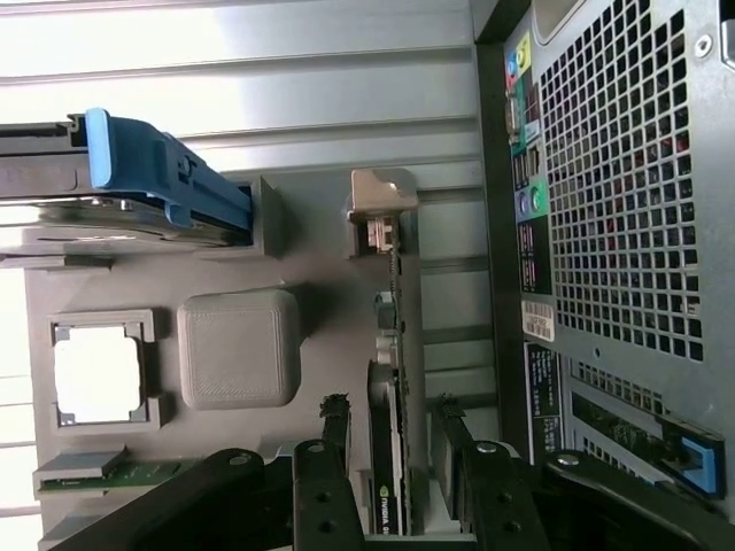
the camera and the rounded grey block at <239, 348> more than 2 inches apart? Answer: Yes.
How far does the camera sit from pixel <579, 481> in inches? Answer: 3.7 inches.
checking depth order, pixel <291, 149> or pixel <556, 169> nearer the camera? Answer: Pixel <556, 169>.
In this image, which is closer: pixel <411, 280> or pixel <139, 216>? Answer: Pixel <139, 216>.
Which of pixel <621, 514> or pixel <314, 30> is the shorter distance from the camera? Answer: Pixel <621, 514>.
